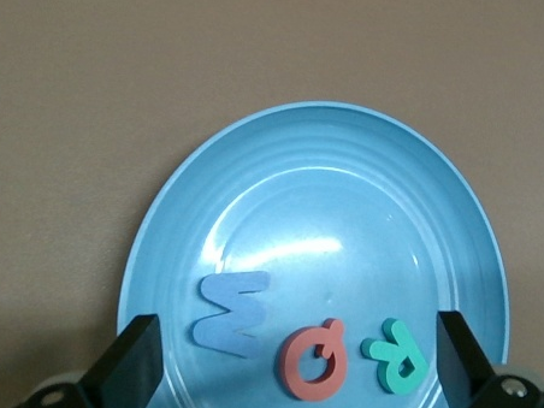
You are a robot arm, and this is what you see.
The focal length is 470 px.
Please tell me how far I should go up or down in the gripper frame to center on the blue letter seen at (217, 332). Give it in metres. Down: 0.027 metres
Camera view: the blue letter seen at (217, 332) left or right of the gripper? Left
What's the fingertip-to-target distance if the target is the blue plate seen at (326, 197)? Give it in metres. 0.092 metres
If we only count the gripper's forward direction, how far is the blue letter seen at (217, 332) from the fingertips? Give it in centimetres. 4.0 centimetres
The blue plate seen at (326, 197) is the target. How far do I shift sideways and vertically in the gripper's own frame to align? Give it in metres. Right: 0.009 metres and up: 0.023 metres
